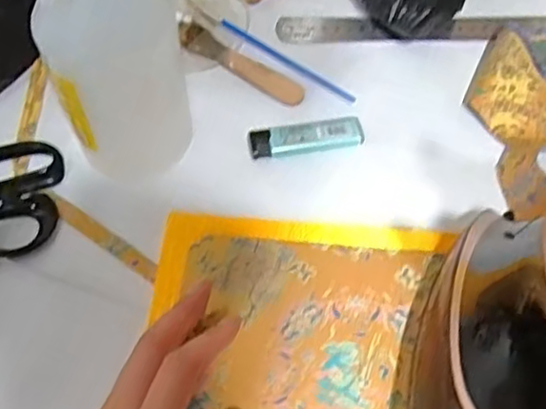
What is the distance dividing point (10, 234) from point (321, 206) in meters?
0.201

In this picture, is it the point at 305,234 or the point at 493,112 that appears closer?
the point at 305,234

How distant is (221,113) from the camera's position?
467mm

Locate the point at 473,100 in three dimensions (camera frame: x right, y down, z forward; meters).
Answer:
(0.147, -0.077, 0.468)

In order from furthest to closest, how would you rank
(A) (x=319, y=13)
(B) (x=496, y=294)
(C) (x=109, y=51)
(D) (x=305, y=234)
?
(A) (x=319, y=13) > (D) (x=305, y=234) > (C) (x=109, y=51) > (B) (x=496, y=294)

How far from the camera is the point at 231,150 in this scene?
0.452 meters

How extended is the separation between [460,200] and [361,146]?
0.078 meters

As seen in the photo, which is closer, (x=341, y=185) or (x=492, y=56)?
(x=341, y=185)

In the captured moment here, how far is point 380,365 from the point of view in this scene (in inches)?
14.75

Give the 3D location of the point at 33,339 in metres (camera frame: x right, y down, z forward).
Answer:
(-0.143, 0.080, 0.393)

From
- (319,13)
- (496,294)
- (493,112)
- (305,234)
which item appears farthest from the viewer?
(319,13)

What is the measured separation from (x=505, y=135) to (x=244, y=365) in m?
0.247

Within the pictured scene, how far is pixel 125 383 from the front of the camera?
12.97 inches

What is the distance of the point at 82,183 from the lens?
43.9cm

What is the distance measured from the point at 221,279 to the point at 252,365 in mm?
58

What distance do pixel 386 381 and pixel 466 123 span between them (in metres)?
0.200

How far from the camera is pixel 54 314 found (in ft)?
1.313

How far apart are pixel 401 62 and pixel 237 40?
12.8 cm

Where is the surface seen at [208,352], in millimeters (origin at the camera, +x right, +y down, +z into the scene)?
(-32, 74, 327)

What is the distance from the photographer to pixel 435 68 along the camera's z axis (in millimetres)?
493

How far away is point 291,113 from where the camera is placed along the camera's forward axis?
471mm

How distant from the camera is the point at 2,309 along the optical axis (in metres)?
0.399
